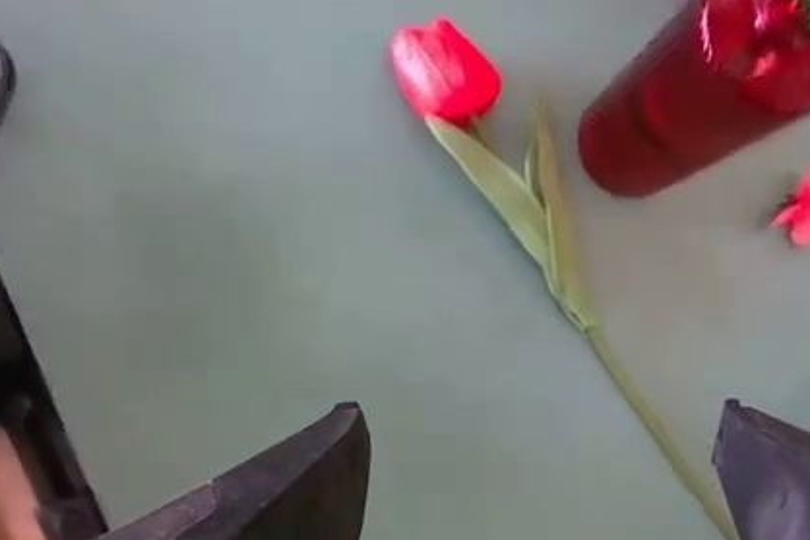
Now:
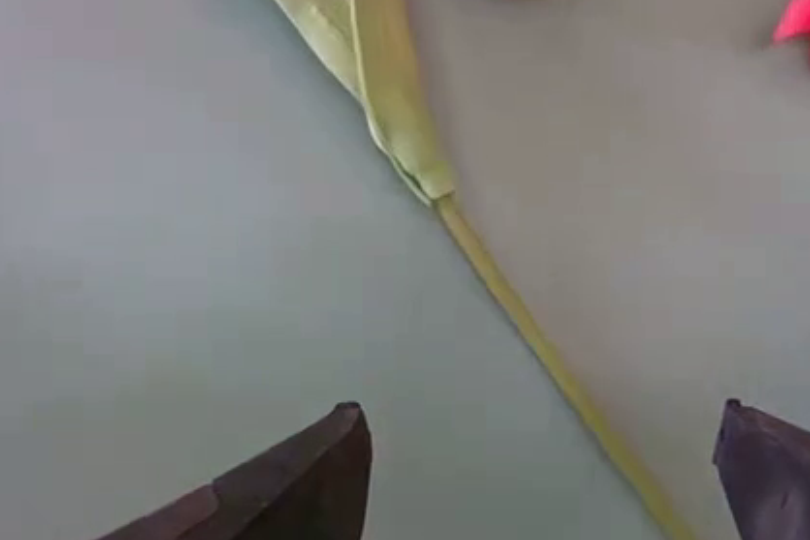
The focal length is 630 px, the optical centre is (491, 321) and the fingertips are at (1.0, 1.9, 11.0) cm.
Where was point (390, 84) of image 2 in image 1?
[566, 262]
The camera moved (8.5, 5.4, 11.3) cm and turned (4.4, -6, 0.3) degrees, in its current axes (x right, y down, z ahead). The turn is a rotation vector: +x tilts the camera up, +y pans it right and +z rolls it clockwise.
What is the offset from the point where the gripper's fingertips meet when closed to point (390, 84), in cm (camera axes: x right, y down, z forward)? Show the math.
Same point in image 1: (566, 262)
Lens distortion: small
Without the rotation = (566, 262) rotated by (-4.4, 6, -0.3) degrees = (633, 309)
Shift in x = 633 - 390 = 243 px
Pixels from centre = 633 - 491 = 142 px
Depth = (focal length * move right - pixels from centre * move ahead) / shift = (630 * 8.5 - 142 * 11.3) / 243 = (5355 - 1604.6) / 243 = 3750.4 / 243 = 15.4 cm
Right of the camera = (x - centre x) * depth / focal length = (390 - 491) * 15.4 / 630 = -2.5 cm
Down from the camera = (y - centre y) * depth / focal length = (84 - 321) * 15.4 / 630 = -5.8 cm
From the fingertips = (right, down, depth) - fingertips = (-2.5, -5.8, 15.4) - (1.0, 1.9, 11.0) = (-3.5, -7.7, 4.4) cm
Would closing now pinch that exact spot? no
